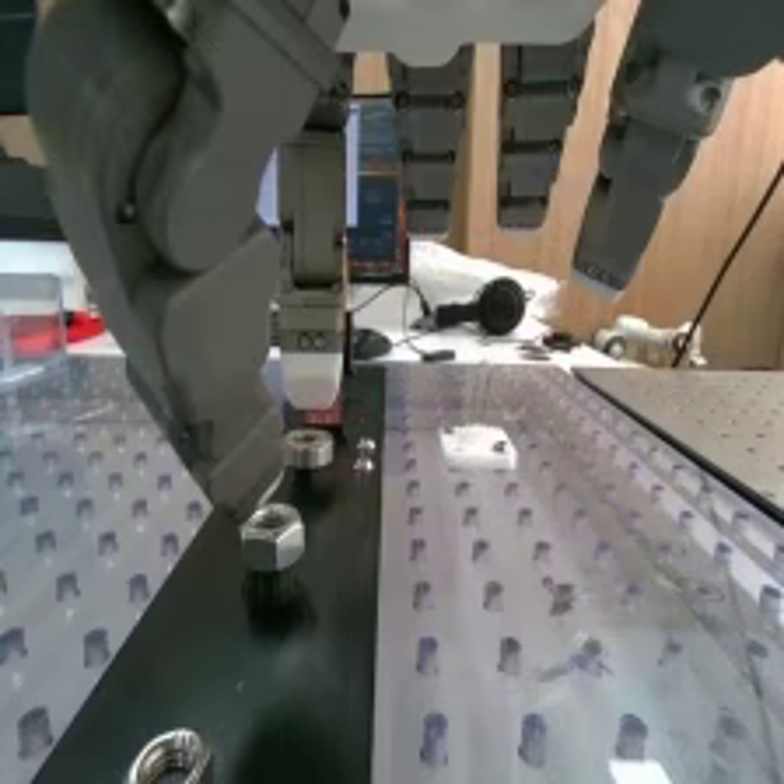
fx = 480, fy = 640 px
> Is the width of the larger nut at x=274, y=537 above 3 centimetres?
no
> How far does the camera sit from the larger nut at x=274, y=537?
146 millimetres
